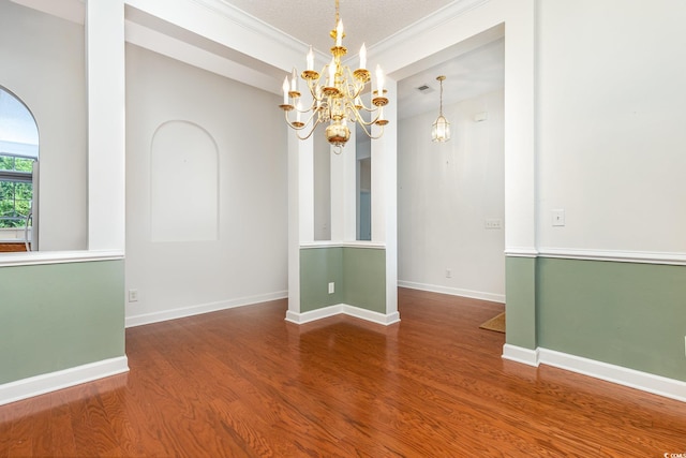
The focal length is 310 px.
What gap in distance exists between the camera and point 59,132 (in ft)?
9.58

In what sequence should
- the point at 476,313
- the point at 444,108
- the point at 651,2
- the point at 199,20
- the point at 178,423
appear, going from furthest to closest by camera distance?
the point at 444,108 → the point at 476,313 → the point at 199,20 → the point at 651,2 → the point at 178,423

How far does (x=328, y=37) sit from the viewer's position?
3.21 m

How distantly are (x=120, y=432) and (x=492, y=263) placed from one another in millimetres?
4396

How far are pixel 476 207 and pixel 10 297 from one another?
16.2ft

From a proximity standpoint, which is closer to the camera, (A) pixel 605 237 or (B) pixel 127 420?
(B) pixel 127 420

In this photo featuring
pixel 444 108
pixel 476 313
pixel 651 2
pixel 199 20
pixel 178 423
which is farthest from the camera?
pixel 444 108

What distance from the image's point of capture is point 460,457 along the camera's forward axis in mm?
1432

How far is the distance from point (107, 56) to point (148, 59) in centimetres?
145

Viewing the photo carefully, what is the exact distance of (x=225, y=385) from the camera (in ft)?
6.86

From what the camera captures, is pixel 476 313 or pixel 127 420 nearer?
pixel 127 420

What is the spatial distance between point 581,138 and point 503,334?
188cm

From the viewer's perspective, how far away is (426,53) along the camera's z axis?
118 inches

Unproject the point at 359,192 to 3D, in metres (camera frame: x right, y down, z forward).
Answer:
(0.38, -0.84, 7.17)

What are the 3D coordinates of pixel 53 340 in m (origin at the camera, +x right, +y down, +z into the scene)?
(-1.90, 0.73, 2.04)

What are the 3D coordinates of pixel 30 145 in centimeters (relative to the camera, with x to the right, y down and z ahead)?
(-282, -76, 281)

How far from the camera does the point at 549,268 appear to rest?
240 cm

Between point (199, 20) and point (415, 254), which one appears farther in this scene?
point (415, 254)

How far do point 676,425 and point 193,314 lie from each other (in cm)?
414

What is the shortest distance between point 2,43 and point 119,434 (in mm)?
3376

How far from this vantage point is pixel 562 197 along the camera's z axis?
2340 millimetres

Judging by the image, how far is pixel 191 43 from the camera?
2.83 m

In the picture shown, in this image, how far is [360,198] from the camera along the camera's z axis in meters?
7.56
